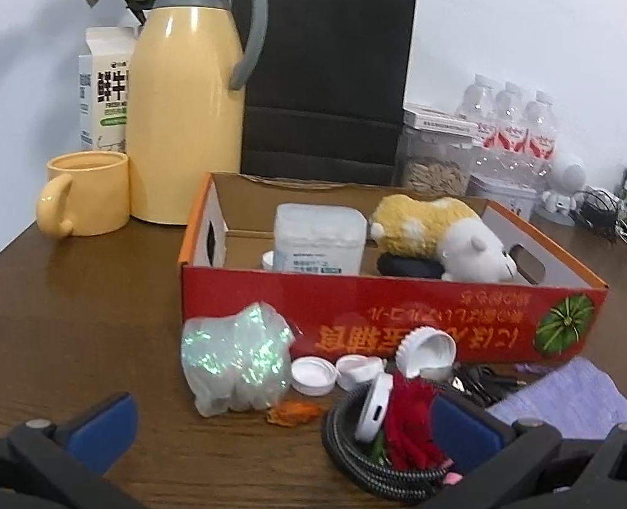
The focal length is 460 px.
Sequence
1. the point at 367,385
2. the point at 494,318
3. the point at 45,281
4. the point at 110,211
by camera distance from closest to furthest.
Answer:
the point at 367,385
the point at 494,318
the point at 45,281
the point at 110,211

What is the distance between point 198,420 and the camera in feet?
0.809

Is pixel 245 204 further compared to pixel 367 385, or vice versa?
pixel 245 204

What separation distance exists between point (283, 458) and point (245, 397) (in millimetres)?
40

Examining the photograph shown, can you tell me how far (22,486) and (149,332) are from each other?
9.88 inches

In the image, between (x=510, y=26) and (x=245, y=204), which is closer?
(x=245, y=204)

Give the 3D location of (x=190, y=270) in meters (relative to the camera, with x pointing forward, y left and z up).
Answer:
(0.265, 0.072, -0.009)

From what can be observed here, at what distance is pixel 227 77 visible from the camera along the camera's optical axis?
0.470 meters

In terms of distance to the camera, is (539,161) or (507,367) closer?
(507,367)

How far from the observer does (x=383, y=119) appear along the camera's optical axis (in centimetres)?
63.2

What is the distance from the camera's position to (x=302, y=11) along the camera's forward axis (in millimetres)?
575

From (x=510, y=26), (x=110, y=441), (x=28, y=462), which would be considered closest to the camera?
(x=28, y=462)

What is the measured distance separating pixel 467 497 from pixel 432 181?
630 millimetres

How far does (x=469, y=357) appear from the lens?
0.324 metres

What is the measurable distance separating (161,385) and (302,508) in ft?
0.399

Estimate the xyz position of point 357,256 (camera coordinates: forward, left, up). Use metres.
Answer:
(0.341, -0.033, -0.001)

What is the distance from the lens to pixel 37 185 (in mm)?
724

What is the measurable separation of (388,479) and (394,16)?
0.575 meters

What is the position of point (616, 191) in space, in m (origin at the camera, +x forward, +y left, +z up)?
(0.839, -0.660, 0.146)

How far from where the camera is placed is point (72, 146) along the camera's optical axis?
707 millimetres

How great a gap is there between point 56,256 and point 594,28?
3.167ft

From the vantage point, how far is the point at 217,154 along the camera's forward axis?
0.503 meters

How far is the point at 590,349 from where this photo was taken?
372mm
